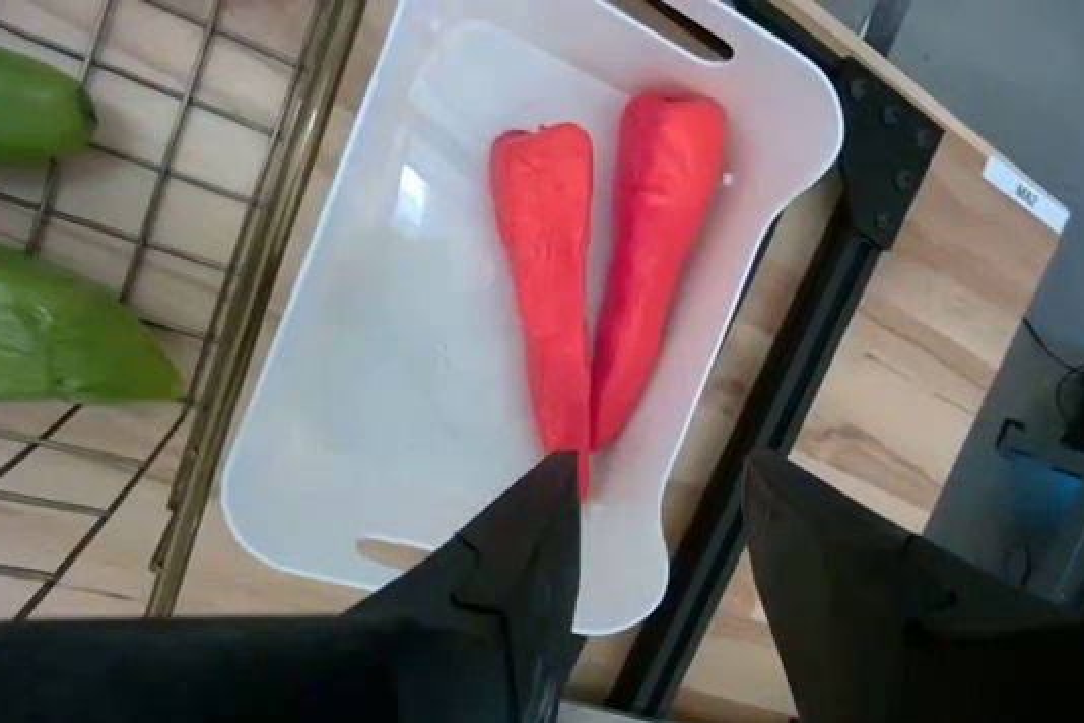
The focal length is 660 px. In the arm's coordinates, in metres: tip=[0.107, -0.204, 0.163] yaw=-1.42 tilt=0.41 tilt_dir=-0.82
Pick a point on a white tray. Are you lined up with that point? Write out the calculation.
White tray: pixel (382, 407)
Going straight down, the gripper lands at: (485, 363)
Offset right in the picture: about -0.040 m
Offset up in the picture: about -0.016 m
Picture right, in the arm's axes = (cos(yaw), sin(yaw)) = (cos(-1.42), sin(-1.42)) = (0.150, -0.989)
Picture up, in the arm's axes = (-sin(yaw), cos(yaw)) = (0.989, 0.150)
Move = offset right * picture right + offset up * picture up = -0.040 * (0.150, -0.989) + (-0.016) * (0.989, 0.150) = (-0.022, 0.037) m
Target = tip + move = (0.107, -0.204) + (-0.022, 0.037) = (0.085, -0.167) m
Distance to move = sqrt((-0.022)^2 + 0.037^2) = 0.043 m
Lined up (within 0.02 m)? 0.043 >= 0.02, so no
